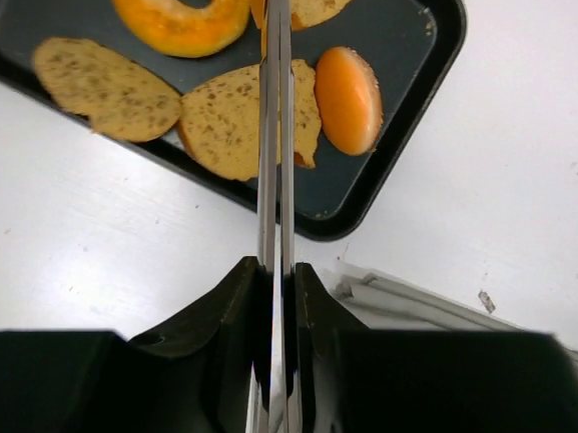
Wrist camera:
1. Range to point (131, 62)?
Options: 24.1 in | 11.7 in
11.7 in
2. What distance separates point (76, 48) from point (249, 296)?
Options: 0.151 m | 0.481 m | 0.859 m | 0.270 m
0.270 m
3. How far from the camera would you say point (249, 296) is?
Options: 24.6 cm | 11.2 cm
11.2 cm
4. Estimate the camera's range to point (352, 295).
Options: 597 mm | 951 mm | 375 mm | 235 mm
375 mm
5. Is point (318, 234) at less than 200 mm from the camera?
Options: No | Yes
No
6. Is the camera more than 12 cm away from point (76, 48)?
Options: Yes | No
Yes
